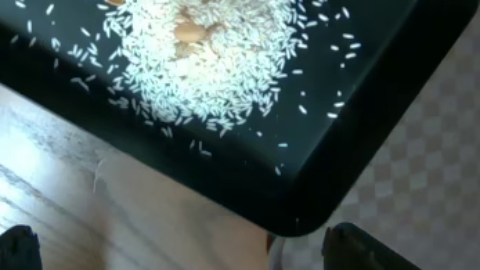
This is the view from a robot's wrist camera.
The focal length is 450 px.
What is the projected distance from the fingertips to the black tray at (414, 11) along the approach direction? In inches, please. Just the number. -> 8.0
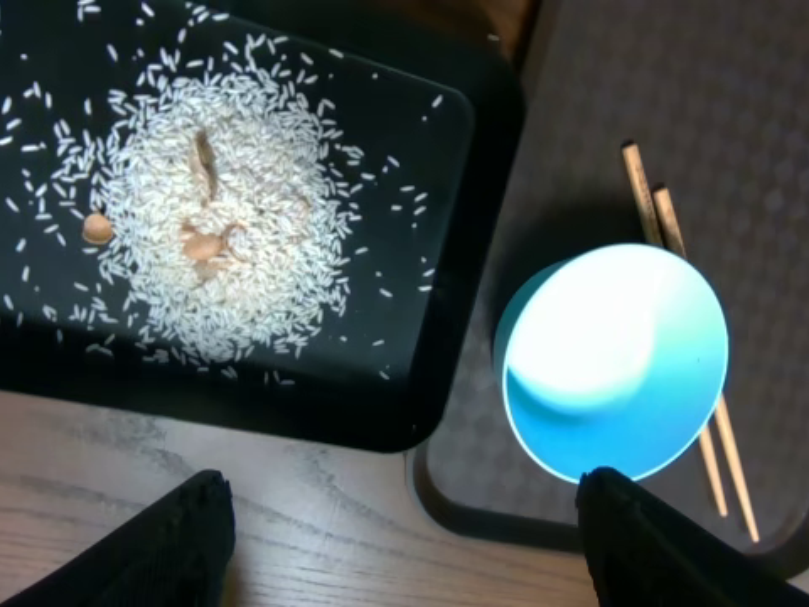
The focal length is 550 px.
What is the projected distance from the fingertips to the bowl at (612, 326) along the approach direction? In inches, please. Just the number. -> 7.8
